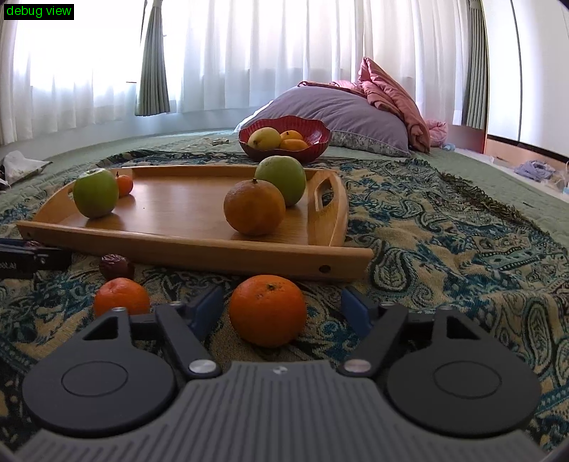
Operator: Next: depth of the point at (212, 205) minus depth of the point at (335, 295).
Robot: I'd say 129 millimetres.
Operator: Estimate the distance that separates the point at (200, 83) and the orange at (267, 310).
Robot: It comes to 1898 millimetres.
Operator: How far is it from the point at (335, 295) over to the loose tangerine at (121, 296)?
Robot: ~130 millimetres
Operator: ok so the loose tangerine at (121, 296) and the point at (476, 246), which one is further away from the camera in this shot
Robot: Looks like the point at (476, 246).
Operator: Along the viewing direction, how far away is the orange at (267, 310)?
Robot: About 119 millimetres.
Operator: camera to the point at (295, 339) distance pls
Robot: Approximately 129 millimetres.
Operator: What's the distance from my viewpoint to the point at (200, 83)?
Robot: 1600 millimetres.
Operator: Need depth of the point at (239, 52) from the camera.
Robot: 1471 millimetres.
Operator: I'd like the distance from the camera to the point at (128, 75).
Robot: 1379 millimetres.
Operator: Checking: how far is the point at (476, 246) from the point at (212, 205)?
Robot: I'd say 292 millimetres.
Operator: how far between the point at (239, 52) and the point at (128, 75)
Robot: Around 785 millimetres, point to point.
